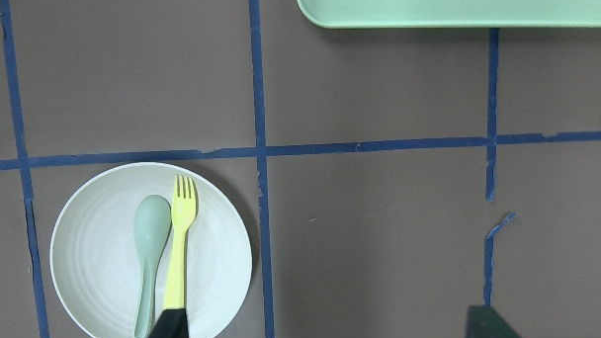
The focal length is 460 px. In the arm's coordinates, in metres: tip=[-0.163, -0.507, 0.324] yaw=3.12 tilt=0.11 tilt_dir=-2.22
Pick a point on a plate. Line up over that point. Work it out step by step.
Plate: pixel (97, 276)
Going straight down, the gripper lands at: (292, 207)
Offset right in the image ≈ -0.202 m
Offset up in the image ≈ -0.066 m
Image right, in the arm's axes = (cos(yaw), sin(yaw)) = (cos(3.12), sin(3.12)) = (-1.000, 0.022)
Image up, in the arm's axes = (-sin(yaw), cos(yaw)) = (-0.022, -1.000)
Move = offset right × image right + offset up × image up = -0.202 × (-1.000, 0.022) + (-0.066) × (-0.022, -1.000) = (0.203, 0.062) m
Target = tip + move = (-0.163, -0.507) + (0.203, 0.062) = (0.040, -0.445) m
Length of the move = √(0.203² + 0.062²) = 0.212 m
Lined up already (within 0.02 m)? 0.212 ≥ 0.02, so no
